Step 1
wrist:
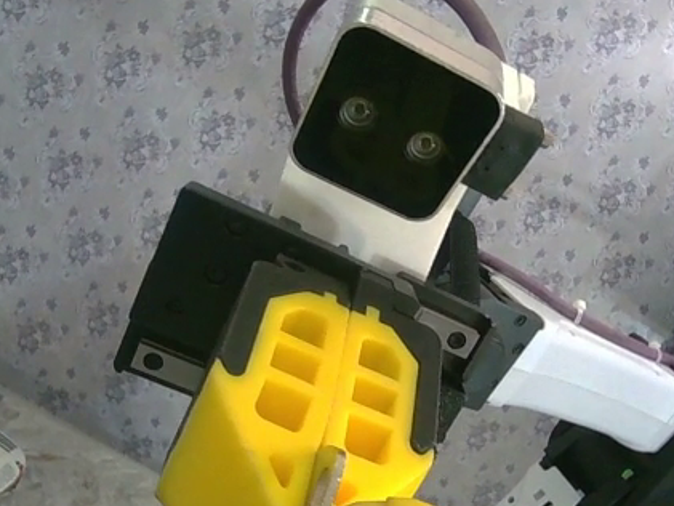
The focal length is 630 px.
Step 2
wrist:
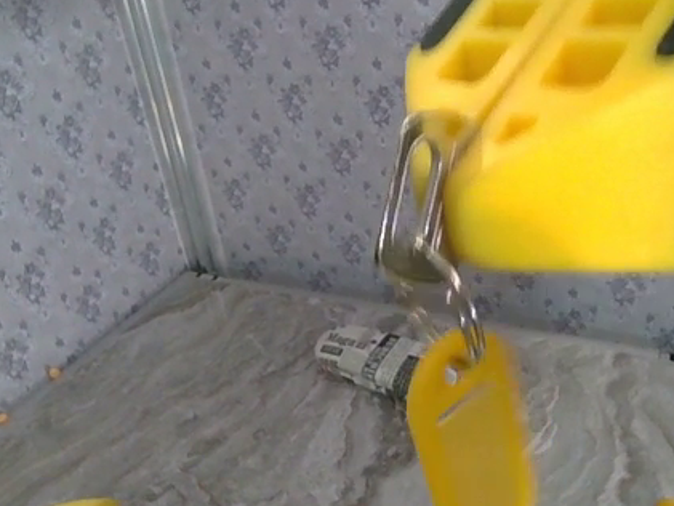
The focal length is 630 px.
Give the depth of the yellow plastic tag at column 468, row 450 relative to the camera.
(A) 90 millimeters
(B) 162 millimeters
(A) 90 millimeters
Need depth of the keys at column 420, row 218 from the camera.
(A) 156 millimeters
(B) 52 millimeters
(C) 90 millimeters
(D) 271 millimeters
(C) 90 millimeters
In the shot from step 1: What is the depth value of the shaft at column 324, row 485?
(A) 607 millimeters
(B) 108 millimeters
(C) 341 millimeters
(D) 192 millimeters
(B) 108 millimeters
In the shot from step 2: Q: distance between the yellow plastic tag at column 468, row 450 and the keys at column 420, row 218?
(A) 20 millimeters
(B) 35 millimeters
(B) 35 millimeters
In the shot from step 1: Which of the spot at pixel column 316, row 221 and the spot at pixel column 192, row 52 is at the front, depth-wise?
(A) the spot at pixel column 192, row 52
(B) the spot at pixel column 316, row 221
(B) the spot at pixel column 316, row 221
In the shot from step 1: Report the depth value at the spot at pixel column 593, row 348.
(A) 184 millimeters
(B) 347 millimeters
(B) 347 millimeters
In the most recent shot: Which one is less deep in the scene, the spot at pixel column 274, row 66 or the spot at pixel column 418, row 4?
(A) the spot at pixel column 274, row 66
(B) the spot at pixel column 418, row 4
(B) the spot at pixel column 418, row 4
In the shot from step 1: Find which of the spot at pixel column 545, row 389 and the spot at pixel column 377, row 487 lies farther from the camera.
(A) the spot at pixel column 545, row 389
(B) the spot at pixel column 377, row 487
(A) the spot at pixel column 545, row 389
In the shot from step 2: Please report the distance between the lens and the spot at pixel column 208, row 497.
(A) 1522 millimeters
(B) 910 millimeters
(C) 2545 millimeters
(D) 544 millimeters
(D) 544 millimeters
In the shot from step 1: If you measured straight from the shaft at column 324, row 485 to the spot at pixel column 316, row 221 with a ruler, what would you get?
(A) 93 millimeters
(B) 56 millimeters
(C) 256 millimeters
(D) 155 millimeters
(A) 93 millimeters
